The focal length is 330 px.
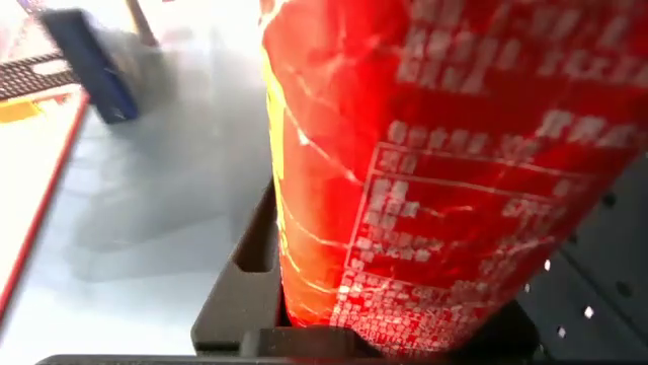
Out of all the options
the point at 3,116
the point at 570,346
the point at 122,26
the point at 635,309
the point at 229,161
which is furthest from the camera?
the point at 3,116

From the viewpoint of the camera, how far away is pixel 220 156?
0.29m

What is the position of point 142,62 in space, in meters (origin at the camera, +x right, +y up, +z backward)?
(-0.220, 0.145, -0.396)

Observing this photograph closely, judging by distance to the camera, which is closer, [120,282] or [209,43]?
[120,282]

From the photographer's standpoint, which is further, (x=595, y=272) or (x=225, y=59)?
(x=225, y=59)

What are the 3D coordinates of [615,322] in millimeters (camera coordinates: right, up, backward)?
(116, -56, -130)

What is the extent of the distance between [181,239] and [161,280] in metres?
0.03

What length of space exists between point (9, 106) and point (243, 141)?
0.61m

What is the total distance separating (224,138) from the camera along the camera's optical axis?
12.23 inches

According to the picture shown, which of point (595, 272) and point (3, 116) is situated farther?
point (3, 116)

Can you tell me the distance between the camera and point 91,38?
0.27 metres

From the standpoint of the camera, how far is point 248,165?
28.6 centimetres

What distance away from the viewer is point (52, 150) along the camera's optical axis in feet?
0.99

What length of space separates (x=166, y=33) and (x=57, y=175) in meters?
0.28

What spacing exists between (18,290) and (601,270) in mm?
322

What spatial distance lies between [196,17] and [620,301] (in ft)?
1.91

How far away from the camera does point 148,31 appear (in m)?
0.43

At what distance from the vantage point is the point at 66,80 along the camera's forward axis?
2.028 feet

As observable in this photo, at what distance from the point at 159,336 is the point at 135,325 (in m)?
0.02

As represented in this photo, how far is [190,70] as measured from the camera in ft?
1.31

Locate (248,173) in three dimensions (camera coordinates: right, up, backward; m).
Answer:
(-0.063, 0.007, -0.279)

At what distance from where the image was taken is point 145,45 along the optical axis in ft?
1.44

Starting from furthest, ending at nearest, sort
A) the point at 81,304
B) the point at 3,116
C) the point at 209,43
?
1. the point at 3,116
2. the point at 209,43
3. the point at 81,304
